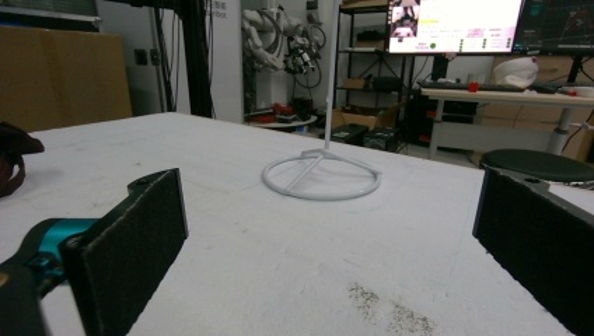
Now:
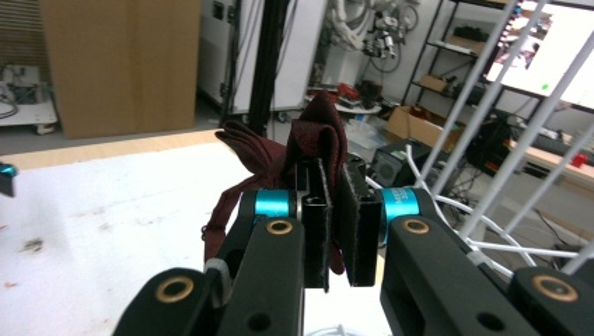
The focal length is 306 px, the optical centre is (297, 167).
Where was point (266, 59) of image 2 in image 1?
[198, 74]
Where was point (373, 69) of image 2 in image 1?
[300, 88]
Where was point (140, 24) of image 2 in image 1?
[65, 76]
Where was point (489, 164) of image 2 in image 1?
[422, 137]
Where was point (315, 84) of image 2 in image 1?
[251, 110]
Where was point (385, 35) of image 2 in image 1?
[301, 53]
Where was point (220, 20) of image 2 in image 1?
[145, 65]
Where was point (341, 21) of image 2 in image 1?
[258, 47]
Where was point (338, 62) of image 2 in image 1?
[266, 86]
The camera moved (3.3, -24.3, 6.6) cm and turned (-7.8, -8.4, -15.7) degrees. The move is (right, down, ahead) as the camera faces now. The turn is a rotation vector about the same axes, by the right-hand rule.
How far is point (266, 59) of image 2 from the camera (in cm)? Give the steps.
In image 1: (198, 74)
Lens distortion: small
With the camera's turn undone = (198, 74) rotated by (7.8, 8.4, 15.7) degrees = (276, 12)
Shift in y = 12 - 59 = -47 px
Pixels from centre = 12 - 167 = -155 px
Depth = (focal length * move down - pixels from centre * move ahead) / shift = (306 * (-24.3) - (-155) * 6.6) / (-47) = (-7435.8 - (-1023)) / (-47) = -6412.8 / (-47) = 136.4 cm
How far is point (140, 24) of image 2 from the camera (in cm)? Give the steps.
In image 1: (65, 76)
Lens distortion: small
With the camera's turn undone = (65, 76) rotated by (7.8, 8.4, 15.7) degrees = (154, -14)
Shift in y = -14 - 24 = -38 px
Pixels from centre = -14 - 167 = -181 px
Depth = (focal length * move down - pixels from centre * move ahead) / shift = (306 * (-24.3) - (-181) * 6.6) / (-38) = (-7435.8 - (-1194.6)) / (-38) = -6241.2 / (-38) = 164.2 cm
